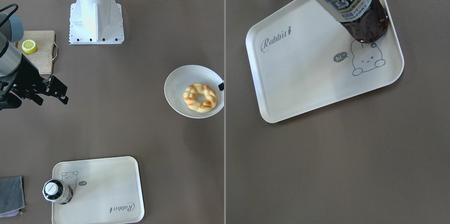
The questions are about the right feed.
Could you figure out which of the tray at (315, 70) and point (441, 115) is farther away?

tray at (315, 70)

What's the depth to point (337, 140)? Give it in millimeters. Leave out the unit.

399

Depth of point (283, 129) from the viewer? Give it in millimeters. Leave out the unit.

447

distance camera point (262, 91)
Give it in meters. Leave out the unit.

0.47

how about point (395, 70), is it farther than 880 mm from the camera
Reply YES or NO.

NO

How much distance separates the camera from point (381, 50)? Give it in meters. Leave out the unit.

0.36

